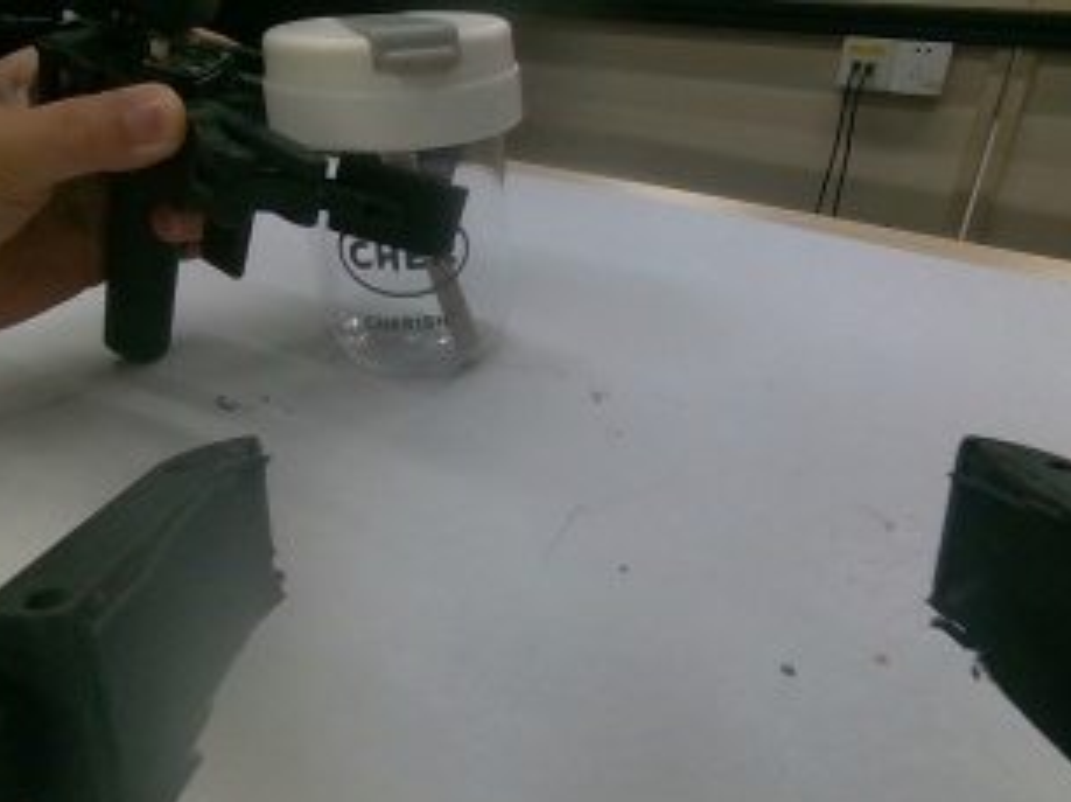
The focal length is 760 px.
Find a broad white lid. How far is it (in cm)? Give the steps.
Position in the image: (383, 82)
Edges: (264, 80), (516, 80)
Apparent size = 516 - 264 = 252 px
Physical size ≈ 7.6 cm
Depth = focal length × physical size / apparent size = 760 × 7.6 / 252 = 22.9 cm
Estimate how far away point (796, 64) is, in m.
1.356
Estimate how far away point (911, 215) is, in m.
1.392
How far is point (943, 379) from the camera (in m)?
0.279
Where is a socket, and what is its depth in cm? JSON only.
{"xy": [862, 57], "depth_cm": 128.7}
